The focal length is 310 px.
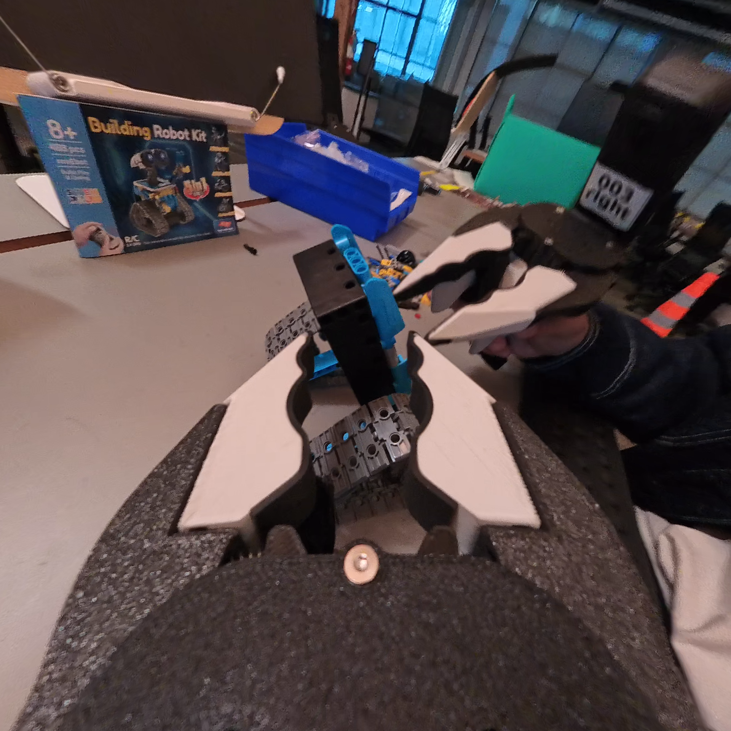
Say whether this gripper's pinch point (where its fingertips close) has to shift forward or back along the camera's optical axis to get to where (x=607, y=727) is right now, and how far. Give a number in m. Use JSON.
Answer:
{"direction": "back", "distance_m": 0.116}

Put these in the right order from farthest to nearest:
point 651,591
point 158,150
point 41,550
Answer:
1. point 158,150
2. point 651,591
3. point 41,550

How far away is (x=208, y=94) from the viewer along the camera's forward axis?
0.344 m

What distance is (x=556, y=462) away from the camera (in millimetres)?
74

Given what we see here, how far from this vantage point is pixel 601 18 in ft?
14.542

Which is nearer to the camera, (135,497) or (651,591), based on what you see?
(135,497)

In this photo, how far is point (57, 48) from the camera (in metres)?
0.251

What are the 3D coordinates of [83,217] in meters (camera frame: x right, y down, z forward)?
(-0.271, -0.142, 0.295)

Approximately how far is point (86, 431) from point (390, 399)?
194 millimetres

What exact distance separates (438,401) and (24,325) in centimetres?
32.2

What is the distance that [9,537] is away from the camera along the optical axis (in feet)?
0.491

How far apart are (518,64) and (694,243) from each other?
2857mm

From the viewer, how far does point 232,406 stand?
0.297 feet

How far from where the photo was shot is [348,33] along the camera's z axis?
3350mm

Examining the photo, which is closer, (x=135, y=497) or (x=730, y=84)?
(x=135, y=497)

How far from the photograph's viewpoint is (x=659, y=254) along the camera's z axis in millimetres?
3547

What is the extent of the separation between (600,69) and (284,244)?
7.062 meters

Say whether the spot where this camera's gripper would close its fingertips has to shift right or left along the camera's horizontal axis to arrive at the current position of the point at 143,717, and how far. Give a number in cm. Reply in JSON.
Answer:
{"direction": "left", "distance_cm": 2.7}

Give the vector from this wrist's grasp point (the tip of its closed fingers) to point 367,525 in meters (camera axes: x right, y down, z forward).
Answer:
(0.001, 0.120, 0.049)

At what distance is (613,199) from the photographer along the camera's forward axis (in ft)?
0.644

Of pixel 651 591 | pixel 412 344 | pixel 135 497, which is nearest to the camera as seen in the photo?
pixel 135 497

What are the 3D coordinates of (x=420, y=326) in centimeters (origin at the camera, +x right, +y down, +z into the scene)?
(7.2, -5.1, 40.0)

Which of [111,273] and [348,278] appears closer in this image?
[348,278]

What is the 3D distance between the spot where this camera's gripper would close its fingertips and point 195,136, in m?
0.363

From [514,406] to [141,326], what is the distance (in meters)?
0.374

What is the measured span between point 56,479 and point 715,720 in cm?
42.7

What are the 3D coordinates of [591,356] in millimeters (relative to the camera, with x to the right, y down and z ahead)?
(221, -9, 300)
